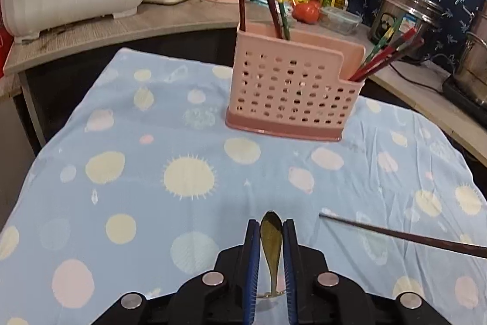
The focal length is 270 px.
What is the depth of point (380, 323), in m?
0.06
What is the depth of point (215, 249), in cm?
24.8
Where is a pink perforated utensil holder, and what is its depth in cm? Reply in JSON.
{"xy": [291, 89], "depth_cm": 35.2}
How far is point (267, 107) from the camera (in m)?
0.37
